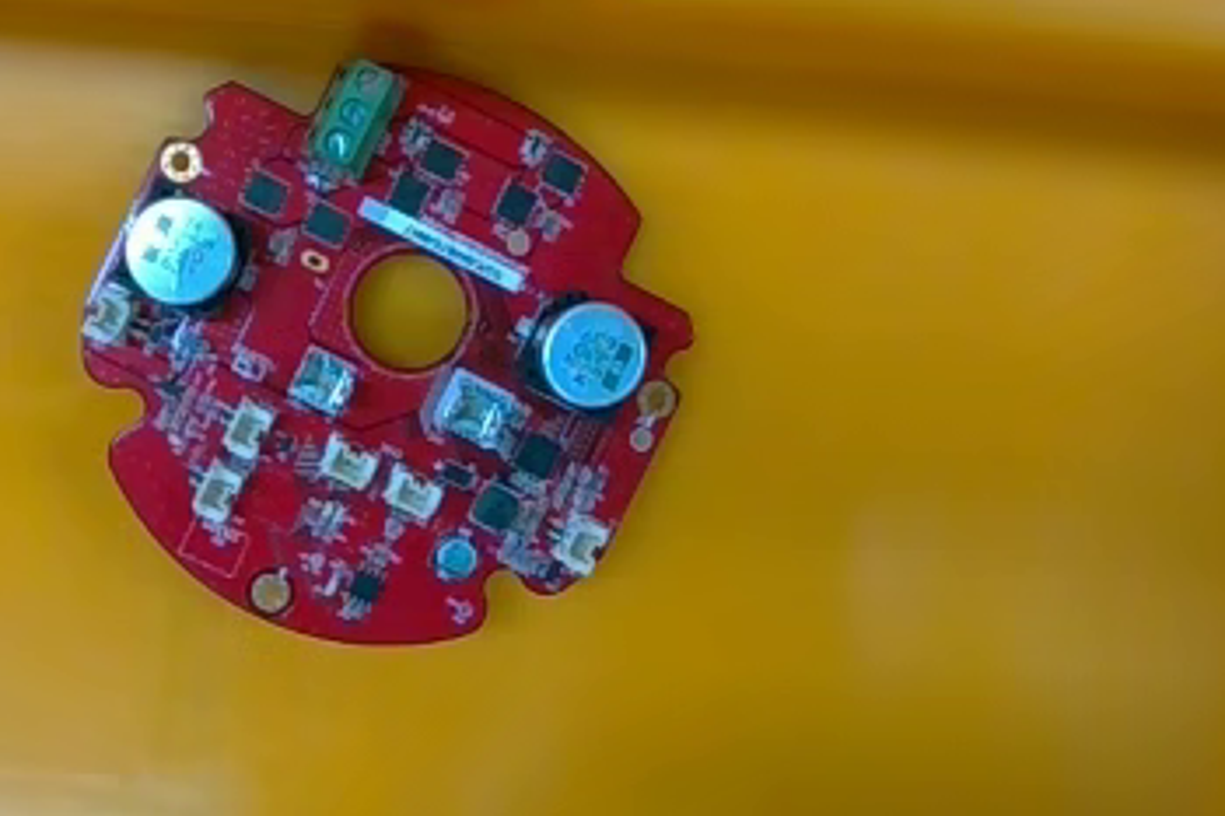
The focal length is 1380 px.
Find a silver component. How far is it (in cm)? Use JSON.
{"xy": [169, 246], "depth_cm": 19.7}
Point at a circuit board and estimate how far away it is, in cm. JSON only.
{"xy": [264, 432], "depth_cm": 21.3}
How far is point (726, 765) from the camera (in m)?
0.243
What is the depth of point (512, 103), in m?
0.215
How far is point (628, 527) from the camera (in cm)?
23.2
